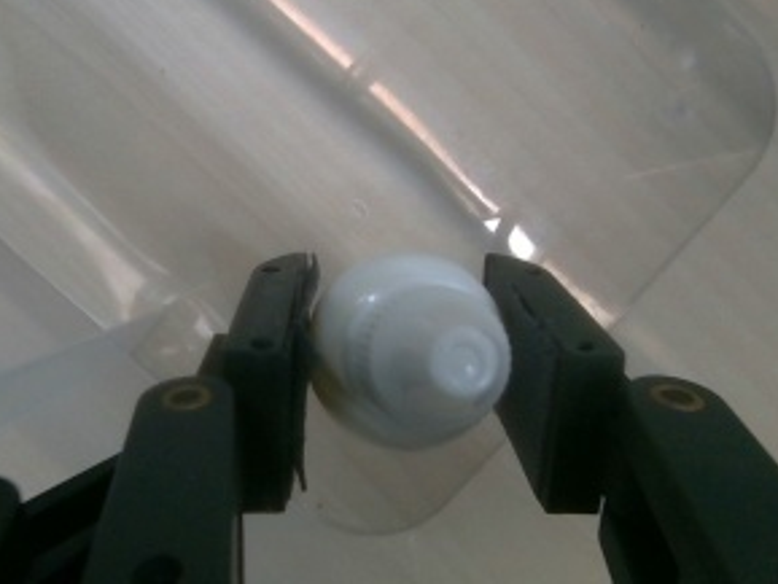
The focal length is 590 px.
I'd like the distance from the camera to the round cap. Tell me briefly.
The round cap sits about 7.3 centimetres away.
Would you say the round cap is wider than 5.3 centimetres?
no
